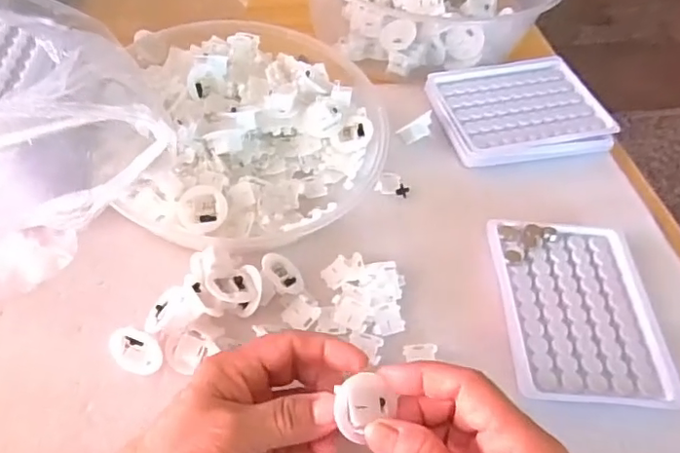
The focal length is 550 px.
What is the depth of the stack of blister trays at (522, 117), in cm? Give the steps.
Edges: (425, 83), (619, 130)
Real size ~ 16.7 cm
Size in pixels = sqrt((619 - 425)**2 + (130 - 83)**2) = 200 px
Distance from the camera = focal length * real size / size in pixels = 550 * 16.7 / 200 = 45.9 cm
